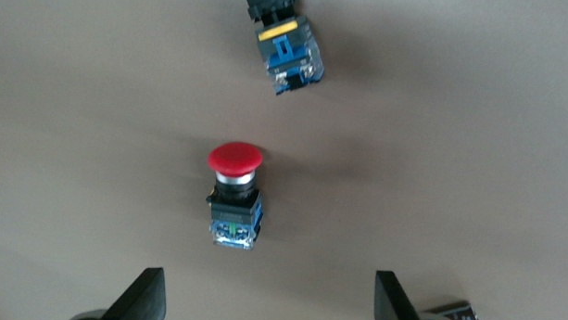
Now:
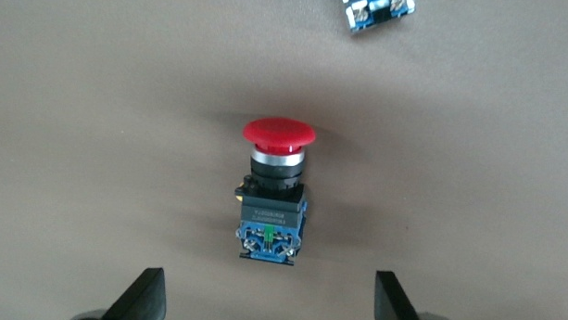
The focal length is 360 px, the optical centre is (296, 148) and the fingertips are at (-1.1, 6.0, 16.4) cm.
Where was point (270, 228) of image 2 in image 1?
[233, 224]
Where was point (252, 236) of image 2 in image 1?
[221, 229]
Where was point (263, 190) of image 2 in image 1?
[226, 199]
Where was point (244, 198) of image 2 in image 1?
[212, 204]
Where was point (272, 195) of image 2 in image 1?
[233, 202]
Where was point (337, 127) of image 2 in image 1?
[281, 149]
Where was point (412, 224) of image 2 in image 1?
[343, 217]
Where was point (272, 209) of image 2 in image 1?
[233, 212]
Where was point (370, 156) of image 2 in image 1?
[306, 169]
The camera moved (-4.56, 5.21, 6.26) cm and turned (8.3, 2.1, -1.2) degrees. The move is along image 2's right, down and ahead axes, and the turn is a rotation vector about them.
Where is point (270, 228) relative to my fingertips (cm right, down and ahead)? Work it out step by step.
Match in image 1: (233, 224)
Lens distortion: small
With the camera's turn undone = (233, 224) rotated by (-8.3, -2.1, 1.2) degrees = (214, 280)
Parallax in x = 214 - 270 = -56 px
Pixels from centre = 214 - 296 = -82 px
Depth = (focal length * move right - pixels from centre * move ahead) / parallax = (360 * (-4.56) - (-82) * 6.26) / (-56) = (-1641.6 - (-513.32)) / (-56) = -1128.28 / (-56) = 20.1 cm
Right of the camera = (x - centre x) * depth / focal length = (270 - 296) * 20.1 / 360 = -1.5 cm
Down from the camera = (y - centre y) * depth / focal length = (228 - 148) * 20.1 / 360 = 4.5 cm
From the fingertips = (right, down, depth) - fingertips = (-1.5, 4.5, 20.1) - (-1.1, 6.0, 16.4) = (-0.4, -1.5, 3.7) cm
Is that point where the fingertips would close? no
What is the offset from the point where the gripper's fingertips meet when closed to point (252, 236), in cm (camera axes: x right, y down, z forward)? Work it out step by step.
Match in image 1: (221, 229)
Lens distortion: small
With the camera's turn undone = (221, 229) rotated by (-8.3, -2.1, 1.2) degrees = (201, 285)
Parallax in x = 201 - 252 = -51 px
Pixels from centre = 201 - 296 = -95 px
Depth = (focal length * move right - pixels from centre * move ahead) / parallax = (360 * (-4.56) - (-95) * 6.26) / (-51) = (-1641.6 - (-594.7)) / (-51) = -1046.9 / (-51) = 20.5 cm
Right of the camera = (x - centre x) * depth / focal length = (252 - 296) * 20.5 / 360 = -2.5 cm
Down from the camera = (y - centre y) * depth / focal length = (236 - 148) * 20.5 / 360 = 5.0 cm
From the fingertips = (right, down, depth) - fingertips = (-2.5, 5.0, 20.5) - (-1.1, 6.0, 16.4) = (-1.4, -1.0, 4.1) cm
Is that point where the fingertips would close? no
